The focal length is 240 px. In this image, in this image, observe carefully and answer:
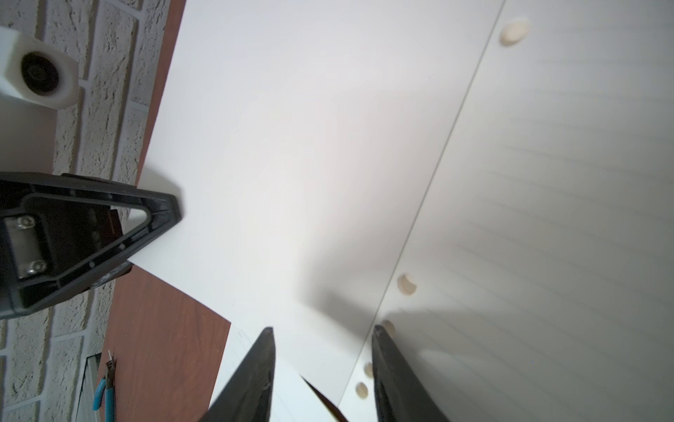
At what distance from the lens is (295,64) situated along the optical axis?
121mm

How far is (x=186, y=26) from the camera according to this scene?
0.17 meters

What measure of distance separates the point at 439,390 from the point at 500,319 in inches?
1.27

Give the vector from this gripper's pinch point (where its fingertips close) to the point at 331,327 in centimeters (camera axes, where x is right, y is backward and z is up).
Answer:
(0.0, -1.6, -0.1)

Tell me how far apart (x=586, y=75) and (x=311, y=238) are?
10.4 centimetres

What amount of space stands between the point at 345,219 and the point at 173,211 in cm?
11.3

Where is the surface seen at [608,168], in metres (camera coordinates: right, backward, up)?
(0.072, -0.061, 0.010)

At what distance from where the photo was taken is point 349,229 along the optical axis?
104mm

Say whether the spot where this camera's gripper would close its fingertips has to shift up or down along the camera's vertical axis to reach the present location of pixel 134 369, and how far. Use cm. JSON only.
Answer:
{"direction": "down", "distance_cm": 13.6}

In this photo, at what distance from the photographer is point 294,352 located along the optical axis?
0.403 feet

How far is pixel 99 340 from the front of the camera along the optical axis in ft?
1.56

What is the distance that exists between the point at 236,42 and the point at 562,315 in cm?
19.0

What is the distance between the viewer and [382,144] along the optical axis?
0.315ft

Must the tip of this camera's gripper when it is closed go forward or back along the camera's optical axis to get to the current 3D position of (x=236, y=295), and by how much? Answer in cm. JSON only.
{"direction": "forward", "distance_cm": 4.9}

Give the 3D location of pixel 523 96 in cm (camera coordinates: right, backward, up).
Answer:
(5.9, -7.2, 3.2)

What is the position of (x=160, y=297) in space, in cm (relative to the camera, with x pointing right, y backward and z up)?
(-18.2, -25.5, -8.9)

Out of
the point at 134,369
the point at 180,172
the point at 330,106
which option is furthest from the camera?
the point at 134,369

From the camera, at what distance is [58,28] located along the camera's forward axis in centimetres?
31.3

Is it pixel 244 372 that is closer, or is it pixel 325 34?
pixel 244 372

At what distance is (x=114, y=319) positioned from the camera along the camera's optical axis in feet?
1.23

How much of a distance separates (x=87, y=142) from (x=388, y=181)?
493 mm

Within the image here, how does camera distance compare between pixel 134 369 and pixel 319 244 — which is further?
pixel 134 369

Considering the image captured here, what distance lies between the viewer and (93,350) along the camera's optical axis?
0.48 meters

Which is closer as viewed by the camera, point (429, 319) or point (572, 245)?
point (572, 245)

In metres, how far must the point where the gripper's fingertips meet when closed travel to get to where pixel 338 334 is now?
0.01

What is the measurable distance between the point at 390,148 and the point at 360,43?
0.149 ft

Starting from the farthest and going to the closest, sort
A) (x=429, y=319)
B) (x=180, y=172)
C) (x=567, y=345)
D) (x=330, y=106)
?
1. (x=180, y=172)
2. (x=330, y=106)
3. (x=429, y=319)
4. (x=567, y=345)
